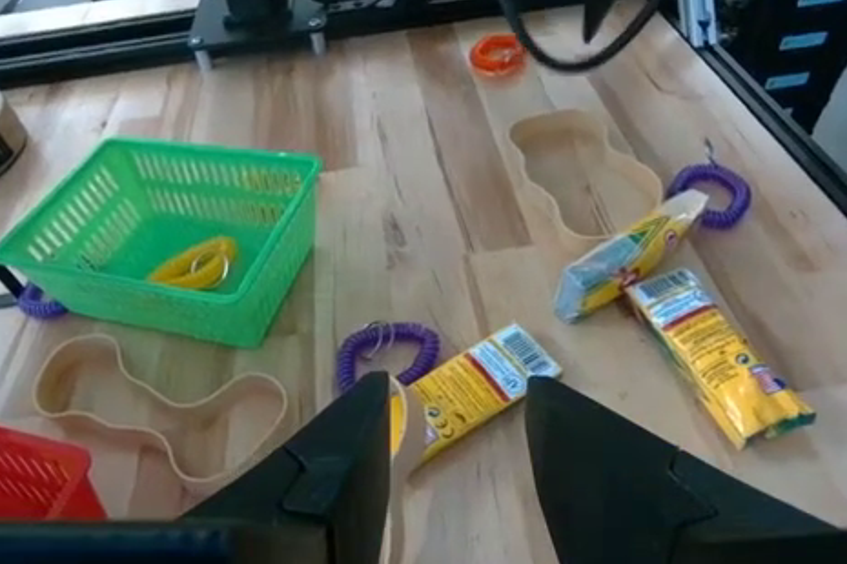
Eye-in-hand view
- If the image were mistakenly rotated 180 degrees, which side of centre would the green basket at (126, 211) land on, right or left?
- Right
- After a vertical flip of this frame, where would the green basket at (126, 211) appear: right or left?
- Left
